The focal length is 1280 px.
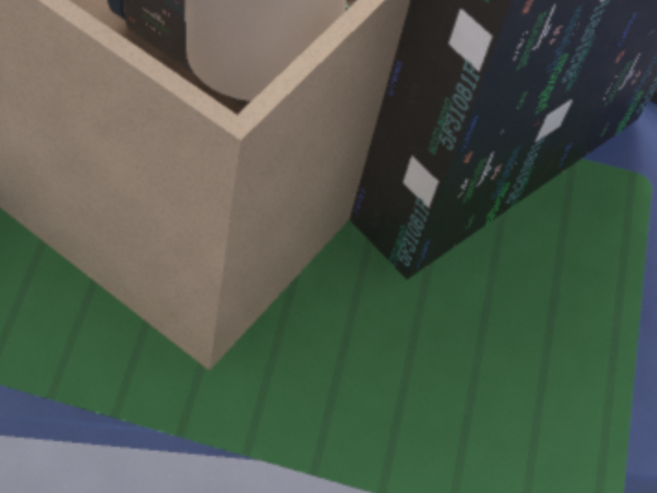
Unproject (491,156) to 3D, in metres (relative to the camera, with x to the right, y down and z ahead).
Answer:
(0.087, -0.049, 0.702)

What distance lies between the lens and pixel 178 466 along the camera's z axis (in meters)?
1.55

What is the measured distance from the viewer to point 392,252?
76.3 centimetres

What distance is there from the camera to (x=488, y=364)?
74.6 centimetres

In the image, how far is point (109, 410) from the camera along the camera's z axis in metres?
0.70

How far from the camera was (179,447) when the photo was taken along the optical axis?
2.345 feet

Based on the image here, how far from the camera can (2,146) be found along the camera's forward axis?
692mm

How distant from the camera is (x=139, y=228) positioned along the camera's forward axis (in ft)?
2.14

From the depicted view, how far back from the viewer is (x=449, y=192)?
70.0 cm

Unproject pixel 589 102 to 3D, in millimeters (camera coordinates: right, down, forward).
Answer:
(148, -83, 752)

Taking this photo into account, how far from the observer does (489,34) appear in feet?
1.92

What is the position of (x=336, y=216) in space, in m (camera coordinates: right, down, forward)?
(0.005, -0.017, 0.755)
